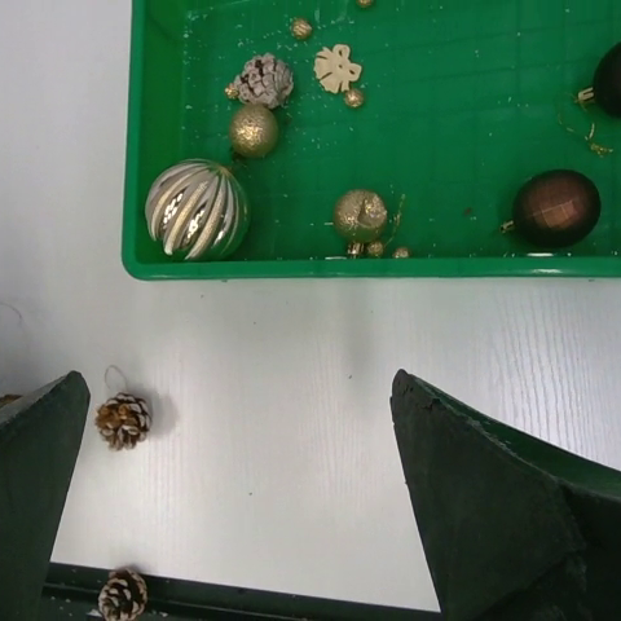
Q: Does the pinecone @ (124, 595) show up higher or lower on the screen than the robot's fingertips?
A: lower
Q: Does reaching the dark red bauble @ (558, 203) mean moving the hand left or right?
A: right
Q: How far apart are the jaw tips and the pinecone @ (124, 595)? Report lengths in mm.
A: 341
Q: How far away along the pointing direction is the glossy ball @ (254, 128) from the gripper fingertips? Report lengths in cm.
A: 25.7
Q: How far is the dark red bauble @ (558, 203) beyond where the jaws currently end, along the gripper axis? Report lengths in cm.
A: 15.8
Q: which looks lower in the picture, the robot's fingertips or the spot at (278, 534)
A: the spot at (278, 534)
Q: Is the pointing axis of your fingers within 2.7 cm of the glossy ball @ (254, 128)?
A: no
